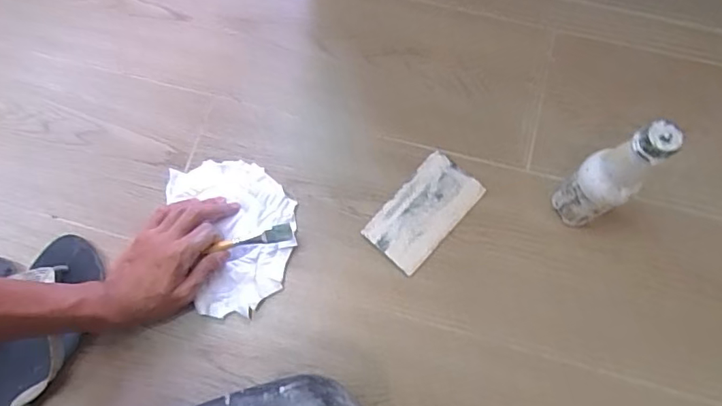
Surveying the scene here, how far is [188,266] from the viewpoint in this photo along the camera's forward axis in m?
0.553

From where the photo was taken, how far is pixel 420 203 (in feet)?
1.985

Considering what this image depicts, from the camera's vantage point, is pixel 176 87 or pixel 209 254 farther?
pixel 176 87

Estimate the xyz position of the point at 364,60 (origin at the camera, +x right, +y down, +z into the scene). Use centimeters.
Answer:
(0.4, -17.3, 64.7)

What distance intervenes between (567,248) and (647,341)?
123mm

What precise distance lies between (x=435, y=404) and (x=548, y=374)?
4.82 inches

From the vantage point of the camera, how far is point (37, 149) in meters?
0.615

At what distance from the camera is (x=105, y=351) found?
1.866 feet

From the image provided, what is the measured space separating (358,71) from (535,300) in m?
0.336

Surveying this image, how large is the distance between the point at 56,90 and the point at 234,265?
0.307m

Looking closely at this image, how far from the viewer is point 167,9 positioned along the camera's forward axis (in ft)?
2.148

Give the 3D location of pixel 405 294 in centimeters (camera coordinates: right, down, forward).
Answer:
(4.9, 10.1, 58.9)

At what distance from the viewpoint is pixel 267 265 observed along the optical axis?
590 millimetres

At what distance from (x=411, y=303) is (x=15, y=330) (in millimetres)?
383

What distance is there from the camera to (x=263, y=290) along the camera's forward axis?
1.900 ft

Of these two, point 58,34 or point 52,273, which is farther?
point 58,34

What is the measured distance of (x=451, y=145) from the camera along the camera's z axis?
63.0cm

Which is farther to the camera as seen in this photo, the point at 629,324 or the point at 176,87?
the point at 176,87

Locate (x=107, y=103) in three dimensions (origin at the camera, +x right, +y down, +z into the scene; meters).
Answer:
(-0.304, -0.120, 0.631)

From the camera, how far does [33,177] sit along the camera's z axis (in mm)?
608

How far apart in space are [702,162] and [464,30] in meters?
0.312
